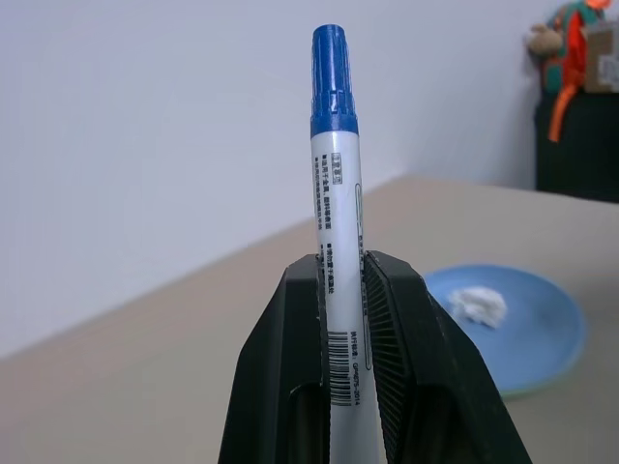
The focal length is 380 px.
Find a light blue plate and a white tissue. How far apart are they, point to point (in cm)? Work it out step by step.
Light blue plate: pixel (546, 333), depth ≈ 37.3 cm
White tissue: pixel (480, 304), depth ≈ 40.3 cm
Difference across the image ≈ 5.9 cm
Depth difference = 40.3 - 37.3 = 3.0 cm
Total distance = √(difference across the image² + depth difference²) = √(5.9² + 3.0²) = 6.6 cm
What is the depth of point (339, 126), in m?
0.099
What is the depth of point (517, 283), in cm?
43.7
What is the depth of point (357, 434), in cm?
9.1
